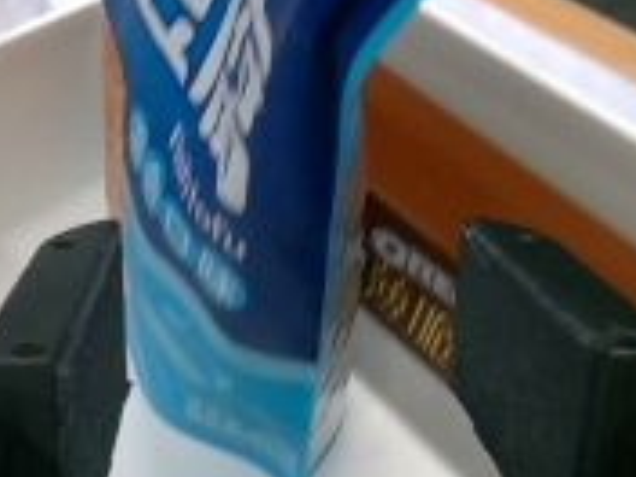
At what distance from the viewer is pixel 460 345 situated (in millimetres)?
104

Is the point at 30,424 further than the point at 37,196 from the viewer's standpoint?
No

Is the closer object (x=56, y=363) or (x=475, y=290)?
(x=56, y=363)

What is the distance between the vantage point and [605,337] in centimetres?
7.6

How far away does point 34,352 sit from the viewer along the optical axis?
70mm

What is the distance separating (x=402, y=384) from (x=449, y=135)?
85 millimetres

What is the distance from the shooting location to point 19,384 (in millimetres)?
67

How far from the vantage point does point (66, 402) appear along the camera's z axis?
0.069 meters

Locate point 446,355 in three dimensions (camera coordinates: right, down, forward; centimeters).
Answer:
(3.9, 3.7, 25.5)

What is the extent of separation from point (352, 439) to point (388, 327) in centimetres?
4.0

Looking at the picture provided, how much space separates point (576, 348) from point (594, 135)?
18.3 centimetres

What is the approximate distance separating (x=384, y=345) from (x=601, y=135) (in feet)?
0.314

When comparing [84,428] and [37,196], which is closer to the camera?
[84,428]

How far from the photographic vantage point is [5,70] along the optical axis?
0.799 ft

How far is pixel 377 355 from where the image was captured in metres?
0.273

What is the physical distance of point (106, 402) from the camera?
85 millimetres

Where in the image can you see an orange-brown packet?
[475,207]

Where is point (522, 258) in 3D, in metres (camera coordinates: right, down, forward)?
(0.023, 0.002, 0.092)

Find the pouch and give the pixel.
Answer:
[258, 153]
